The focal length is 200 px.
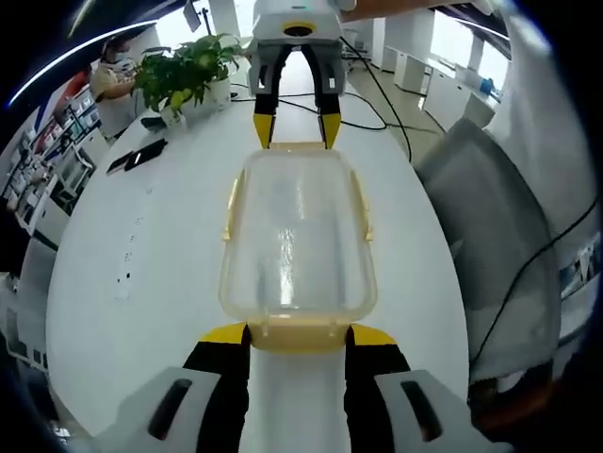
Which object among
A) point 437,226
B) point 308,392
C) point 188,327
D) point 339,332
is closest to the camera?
point 339,332

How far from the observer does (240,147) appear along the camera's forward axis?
415 mm

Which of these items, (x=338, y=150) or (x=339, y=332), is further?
(x=338, y=150)

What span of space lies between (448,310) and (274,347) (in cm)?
26.8

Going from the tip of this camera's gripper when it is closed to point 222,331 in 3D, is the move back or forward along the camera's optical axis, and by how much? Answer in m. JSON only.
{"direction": "back", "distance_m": 0.032}

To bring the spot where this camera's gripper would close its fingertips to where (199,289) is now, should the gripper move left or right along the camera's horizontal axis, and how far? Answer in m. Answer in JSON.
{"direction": "left", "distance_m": 0.143}

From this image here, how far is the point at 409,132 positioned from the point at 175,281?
2.378m

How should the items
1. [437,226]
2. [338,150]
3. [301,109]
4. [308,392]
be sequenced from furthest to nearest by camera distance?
[301,109] > [338,150] > [437,226] > [308,392]

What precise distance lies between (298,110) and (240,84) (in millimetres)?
459

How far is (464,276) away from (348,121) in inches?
17.78

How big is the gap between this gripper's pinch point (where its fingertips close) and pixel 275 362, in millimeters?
139

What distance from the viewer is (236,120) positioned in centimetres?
49.0

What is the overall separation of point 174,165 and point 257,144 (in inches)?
8.69

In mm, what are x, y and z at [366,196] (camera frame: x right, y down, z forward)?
(118, -64, 325)

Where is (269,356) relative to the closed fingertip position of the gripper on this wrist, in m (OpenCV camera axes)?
(-0.033, 0.101, 0.088)

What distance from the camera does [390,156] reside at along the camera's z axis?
0.379 metres

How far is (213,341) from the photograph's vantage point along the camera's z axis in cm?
8.2

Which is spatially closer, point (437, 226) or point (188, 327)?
point (188, 327)

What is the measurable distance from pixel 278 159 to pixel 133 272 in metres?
0.334

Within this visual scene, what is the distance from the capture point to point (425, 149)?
1.604 meters

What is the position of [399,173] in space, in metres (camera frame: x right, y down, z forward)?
(0.205, -0.123, 0.352)

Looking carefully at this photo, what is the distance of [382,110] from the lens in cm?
198.2

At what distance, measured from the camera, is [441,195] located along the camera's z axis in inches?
12.46

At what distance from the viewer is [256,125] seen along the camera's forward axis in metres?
0.181

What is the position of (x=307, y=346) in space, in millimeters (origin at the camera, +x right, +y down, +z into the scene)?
(6, 70, 110)

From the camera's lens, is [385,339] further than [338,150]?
No

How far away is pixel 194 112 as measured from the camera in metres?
0.499
